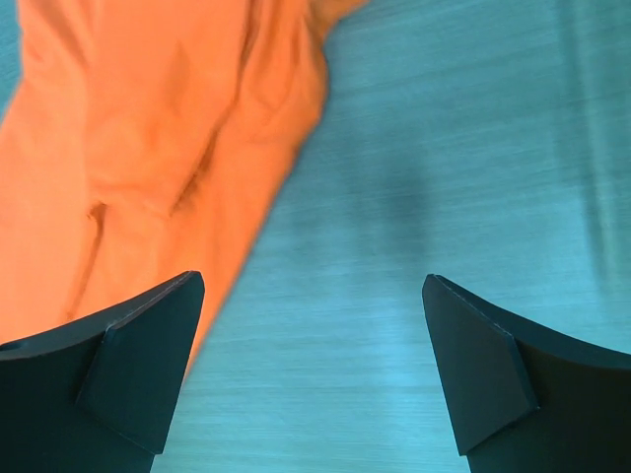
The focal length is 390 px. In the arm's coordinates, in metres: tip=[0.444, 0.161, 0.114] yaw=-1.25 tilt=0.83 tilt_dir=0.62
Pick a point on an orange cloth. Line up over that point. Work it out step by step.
Orange cloth: pixel (161, 117)
Where the gripper would land: (360, 251)
Error right in the image ~ -0.122 m
Error up in the image ~ 0.083 m
Image right, in the arm's axes = (cos(yaw), sin(yaw)) = (cos(-1.25), sin(-1.25)) = (0.315, -0.949)
Image up, in the arm's axes = (-sin(yaw), cos(yaw)) = (0.949, 0.315)
Move = error right * image right + error up * image up = -0.122 * (0.315, -0.949) + 0.083 * (0.949, 0.315) = (0.040, 0.142) m
New position = tip + move = (0.444, 0.161) + (0.040, 0.142) = (0.484, 0.303) m
Length of the move = sqrt(0.040**2 + 0.142**2) = 0.148 m
Already lined up (within 0.02 m)? 0.148 >= 0.02, so no
